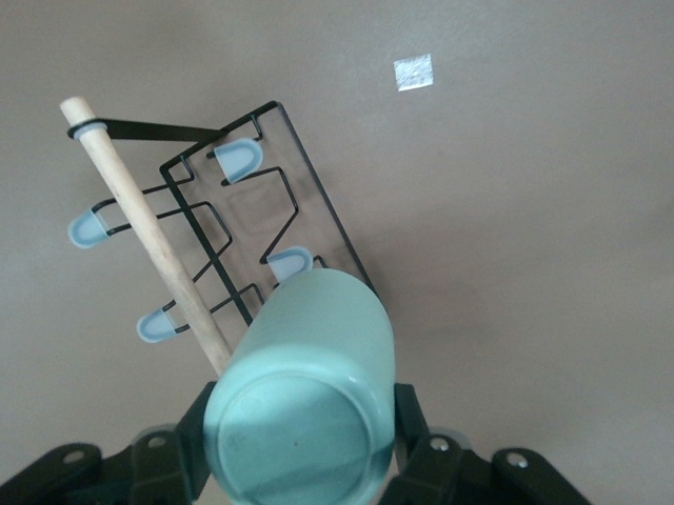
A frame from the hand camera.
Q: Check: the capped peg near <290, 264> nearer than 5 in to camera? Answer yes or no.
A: no
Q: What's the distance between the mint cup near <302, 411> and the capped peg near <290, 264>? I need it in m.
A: 0.128 m
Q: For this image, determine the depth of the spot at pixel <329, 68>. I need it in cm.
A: 34.6 cm
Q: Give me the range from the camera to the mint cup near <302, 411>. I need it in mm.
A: 118 mm
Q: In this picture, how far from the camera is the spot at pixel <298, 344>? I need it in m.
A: 0.122 m
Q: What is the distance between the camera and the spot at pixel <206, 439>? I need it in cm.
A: 12.4 cm
